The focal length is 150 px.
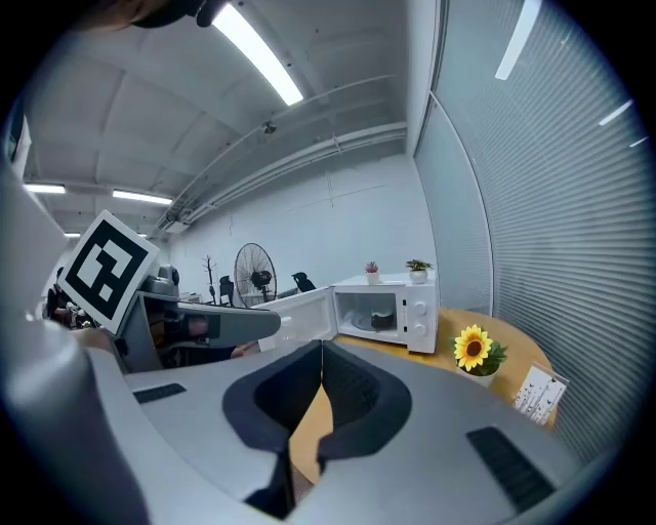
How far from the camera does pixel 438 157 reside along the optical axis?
3.870ft

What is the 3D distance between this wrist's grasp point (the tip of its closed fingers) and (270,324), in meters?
0.052

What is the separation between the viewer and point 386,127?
1672 mm

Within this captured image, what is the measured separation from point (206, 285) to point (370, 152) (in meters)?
4.737

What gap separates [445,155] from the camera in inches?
40.63

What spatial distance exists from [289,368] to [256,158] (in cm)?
350.6

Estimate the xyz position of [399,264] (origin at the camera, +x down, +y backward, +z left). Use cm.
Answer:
(0.9, -212.2, -106.0)

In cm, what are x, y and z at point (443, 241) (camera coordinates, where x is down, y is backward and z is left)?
(-25.8, -155.9, -137.7)

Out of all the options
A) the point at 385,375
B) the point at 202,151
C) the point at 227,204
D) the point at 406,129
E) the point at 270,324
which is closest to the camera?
the point at 385,375

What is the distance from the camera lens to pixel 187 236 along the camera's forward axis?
12.728ft

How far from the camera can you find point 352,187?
239.6 centimetres

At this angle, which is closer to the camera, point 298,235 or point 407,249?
point 407,249

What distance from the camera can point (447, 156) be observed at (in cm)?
100.6

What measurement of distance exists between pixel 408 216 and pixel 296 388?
245.8 cm

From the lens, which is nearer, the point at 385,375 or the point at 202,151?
the point at 385,375

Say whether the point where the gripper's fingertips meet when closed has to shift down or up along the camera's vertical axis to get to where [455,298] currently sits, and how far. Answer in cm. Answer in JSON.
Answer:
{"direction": "down", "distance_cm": 32.9}

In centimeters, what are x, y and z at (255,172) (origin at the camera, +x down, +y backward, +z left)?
(-157.9, -233.5, 122.5)

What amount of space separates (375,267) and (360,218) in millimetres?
1936

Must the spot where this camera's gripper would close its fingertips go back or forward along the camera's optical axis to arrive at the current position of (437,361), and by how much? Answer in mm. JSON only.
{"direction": "forward", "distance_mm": 280}

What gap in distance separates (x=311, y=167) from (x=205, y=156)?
7.087ft

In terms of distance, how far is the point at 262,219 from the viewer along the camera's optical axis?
2.942m

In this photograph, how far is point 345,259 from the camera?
240.9 cm

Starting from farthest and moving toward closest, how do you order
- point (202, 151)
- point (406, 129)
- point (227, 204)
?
1. point (227, 204)
2. point (202, 151)
3. point (406, 129)

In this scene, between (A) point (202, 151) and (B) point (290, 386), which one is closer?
(B) point (290, 386)

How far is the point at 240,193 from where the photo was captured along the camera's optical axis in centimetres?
272.5

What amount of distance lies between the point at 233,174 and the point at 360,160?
8.474ft

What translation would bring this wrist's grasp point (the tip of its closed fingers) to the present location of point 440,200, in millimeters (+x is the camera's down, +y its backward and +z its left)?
(-753, -1317, -1274)
